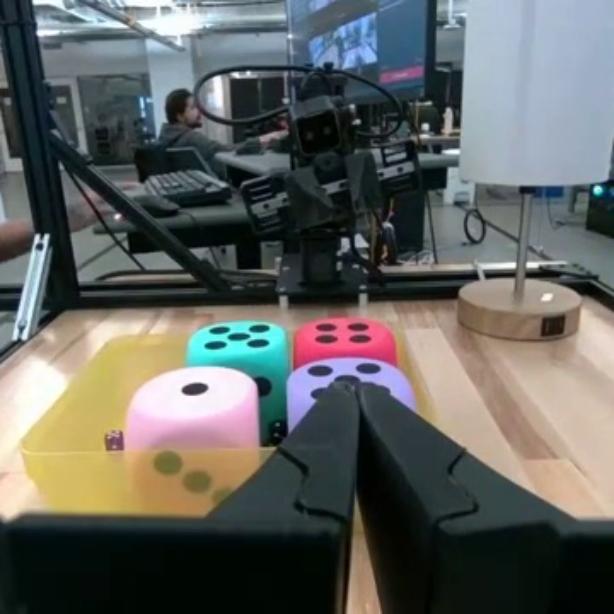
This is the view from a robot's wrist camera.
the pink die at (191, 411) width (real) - 7.9 cm
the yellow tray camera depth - 32.7 cm
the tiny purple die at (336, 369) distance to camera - 37.4 cm
